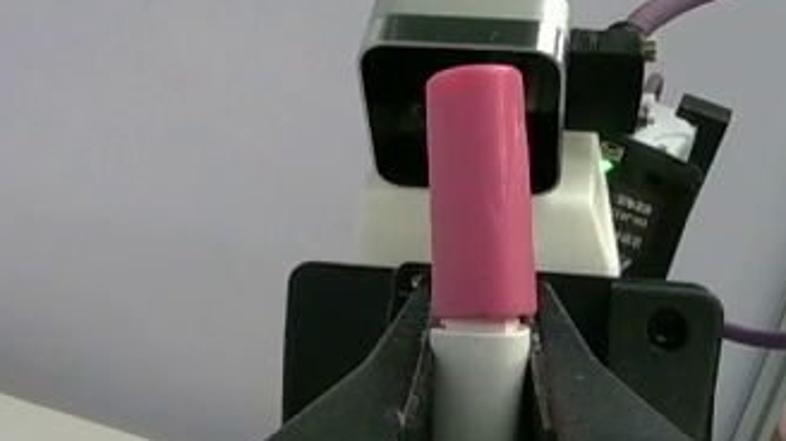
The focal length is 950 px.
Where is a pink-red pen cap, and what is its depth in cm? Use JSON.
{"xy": [478, 118], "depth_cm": 11.3}
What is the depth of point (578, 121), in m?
0.206
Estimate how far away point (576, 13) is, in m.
0.805
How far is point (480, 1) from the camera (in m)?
0.189
